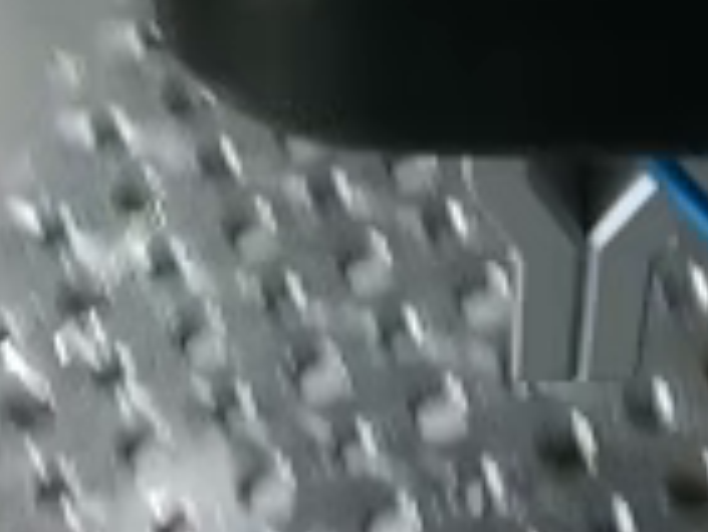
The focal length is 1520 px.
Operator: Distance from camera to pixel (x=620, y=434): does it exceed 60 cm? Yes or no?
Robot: No
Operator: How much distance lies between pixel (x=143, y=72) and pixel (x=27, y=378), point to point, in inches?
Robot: Somewhere around 2.3 in.
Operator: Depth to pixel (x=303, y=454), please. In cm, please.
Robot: 23.0 cm from the camera.
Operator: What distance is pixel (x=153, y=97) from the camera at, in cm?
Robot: About 26.2 cm.
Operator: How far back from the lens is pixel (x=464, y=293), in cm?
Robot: 23.8 cm, roughly.
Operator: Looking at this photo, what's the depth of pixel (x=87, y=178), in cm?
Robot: Looks like 25.6 cm.
